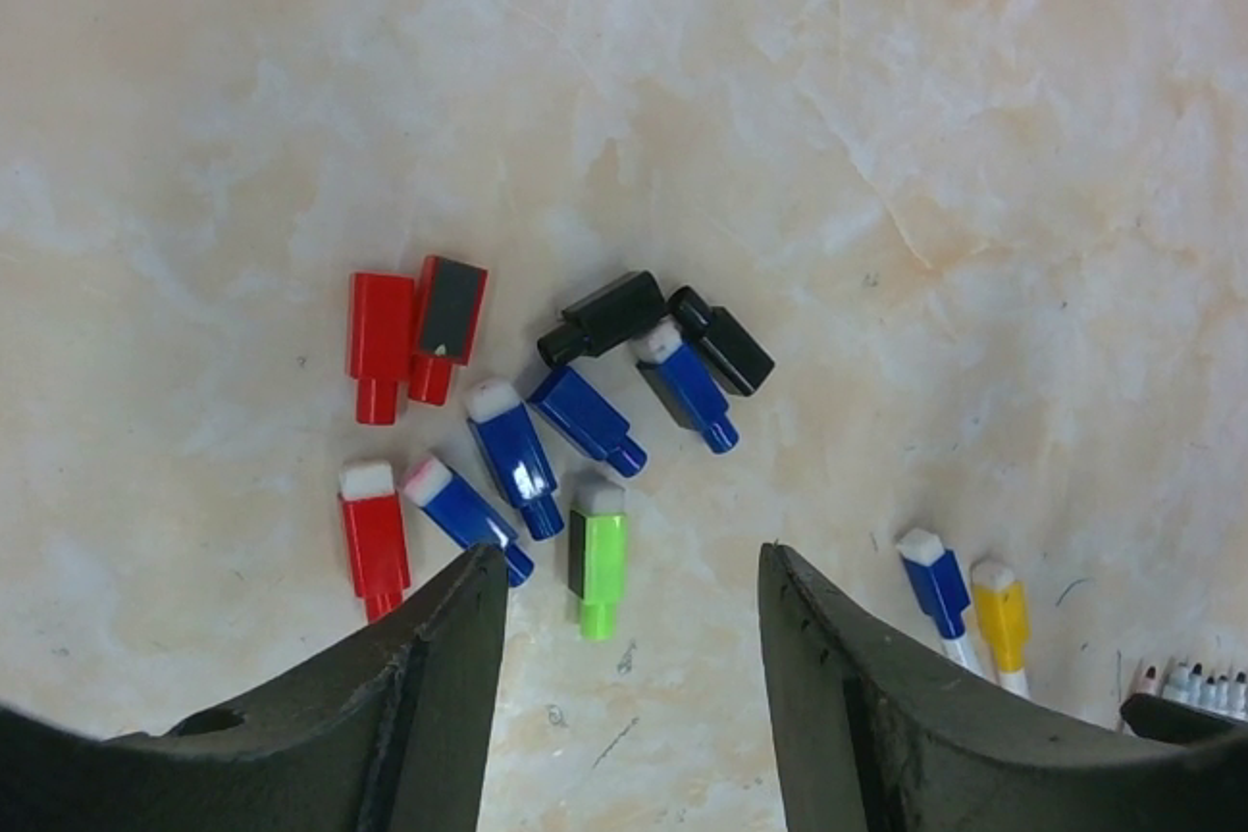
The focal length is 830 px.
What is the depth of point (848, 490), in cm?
26.2
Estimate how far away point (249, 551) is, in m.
0.191
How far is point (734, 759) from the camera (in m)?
0.260
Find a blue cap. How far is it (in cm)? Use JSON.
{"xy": [567, 401], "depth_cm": 20.5}
